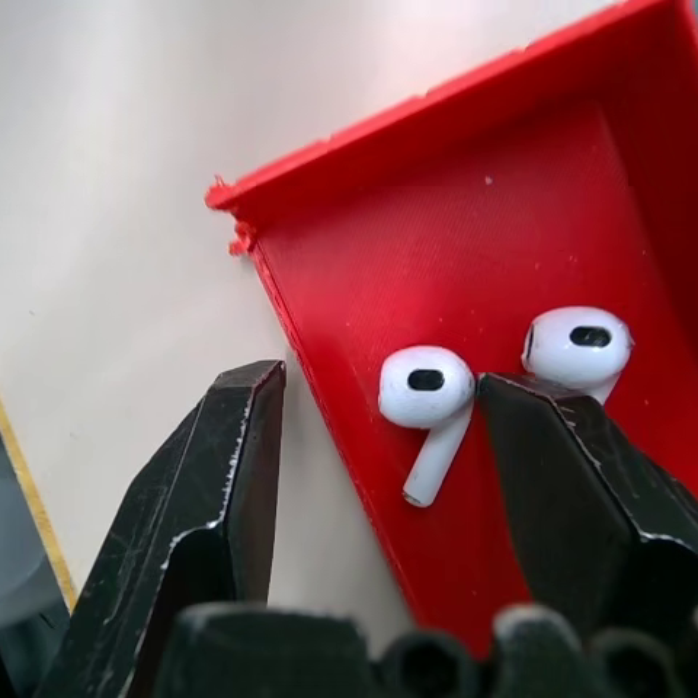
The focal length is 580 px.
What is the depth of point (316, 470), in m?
0.11
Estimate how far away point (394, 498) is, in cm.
11.0
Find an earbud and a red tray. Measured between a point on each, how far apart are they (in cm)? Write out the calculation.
Earbud: pixel (428, 384), depth ≈ 10.0 cm
Red tray: pixel (573, 173), depth ≈ 10.5 cm
Difference across the image ≈ 4.7 cm
Depth difference = 10.5 - 10.0 = 0.5 cm
Straight-line distance = √(difference across the image² + depth difference²) = √(4.7² + 0.5²) = 4.7 cm
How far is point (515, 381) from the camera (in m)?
0.10
